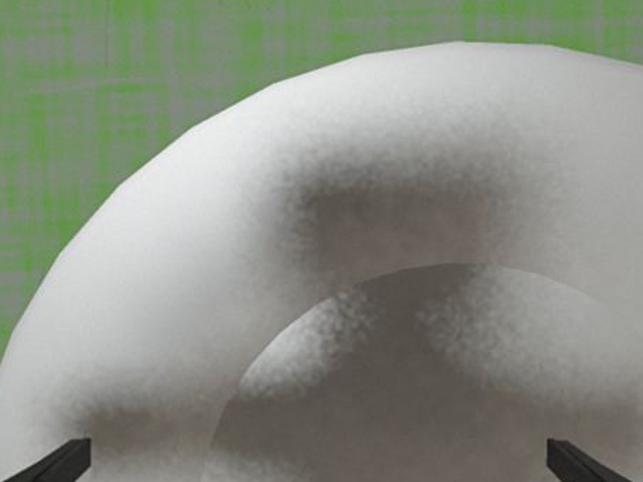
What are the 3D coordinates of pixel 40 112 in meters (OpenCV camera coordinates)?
(-0.081, -0.037, 0.135)

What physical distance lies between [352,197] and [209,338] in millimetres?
55

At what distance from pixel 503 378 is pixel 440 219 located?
0.162 feet

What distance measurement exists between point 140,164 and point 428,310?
9.3 centimetres

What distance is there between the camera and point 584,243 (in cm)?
12.5

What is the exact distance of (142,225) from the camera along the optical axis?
0.385 ft

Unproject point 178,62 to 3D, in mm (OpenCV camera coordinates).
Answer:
(-41, -51, 134)

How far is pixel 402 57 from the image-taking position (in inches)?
4.42

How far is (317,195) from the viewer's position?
0.400ft

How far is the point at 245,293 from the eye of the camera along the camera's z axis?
0.13m

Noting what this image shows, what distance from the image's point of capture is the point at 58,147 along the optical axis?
135 millimetres

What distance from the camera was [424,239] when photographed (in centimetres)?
12.8

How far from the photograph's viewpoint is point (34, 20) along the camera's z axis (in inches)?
5.28

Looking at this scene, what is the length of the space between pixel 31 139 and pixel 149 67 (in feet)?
0.13

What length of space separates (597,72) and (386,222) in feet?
0.21

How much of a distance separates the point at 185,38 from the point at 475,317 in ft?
0.38

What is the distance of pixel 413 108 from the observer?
0.381ft

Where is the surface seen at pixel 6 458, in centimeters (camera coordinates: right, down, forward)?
(-8.1, 5.6, 11.9)
